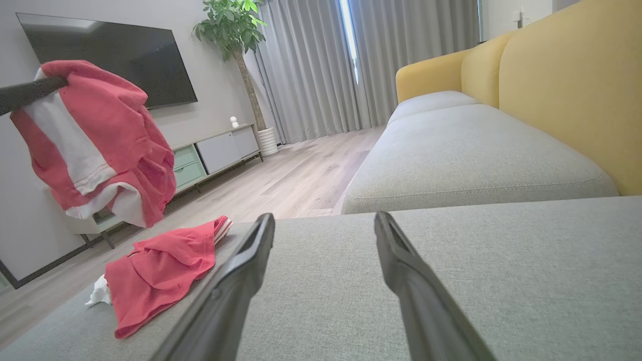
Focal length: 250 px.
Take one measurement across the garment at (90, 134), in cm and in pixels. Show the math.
Real size ≈ 20.3 cm
Opposite edges: (57, 61), (131, 223)
Apparent size = √((131 - 57)² + (223 - 61)²) = 178 px
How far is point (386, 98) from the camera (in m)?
3.356
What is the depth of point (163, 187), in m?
0.302
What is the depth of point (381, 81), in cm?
330.0
